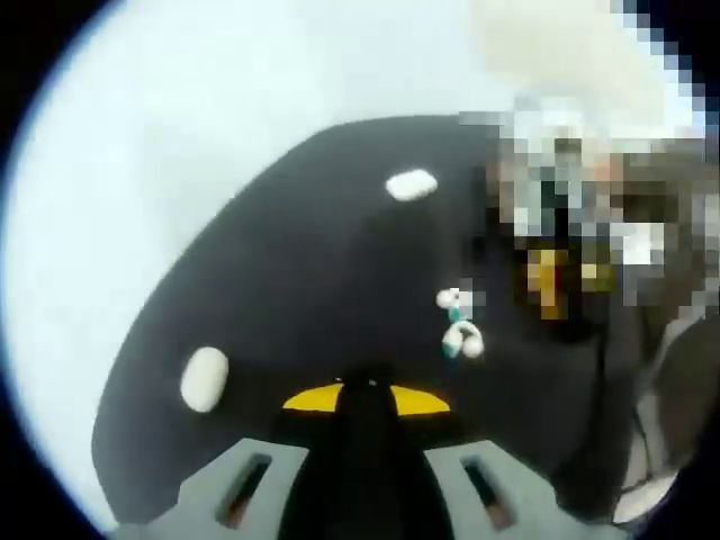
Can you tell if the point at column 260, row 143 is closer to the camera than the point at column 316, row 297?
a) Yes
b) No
b)
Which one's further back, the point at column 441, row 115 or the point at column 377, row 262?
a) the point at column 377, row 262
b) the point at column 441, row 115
b)
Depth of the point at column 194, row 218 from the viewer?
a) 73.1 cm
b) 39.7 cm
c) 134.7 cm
b)
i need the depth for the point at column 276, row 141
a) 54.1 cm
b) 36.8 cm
a)
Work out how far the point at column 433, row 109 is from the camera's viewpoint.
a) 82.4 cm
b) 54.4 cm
b)
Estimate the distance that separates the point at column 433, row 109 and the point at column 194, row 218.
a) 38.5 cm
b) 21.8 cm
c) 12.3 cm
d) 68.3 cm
d)
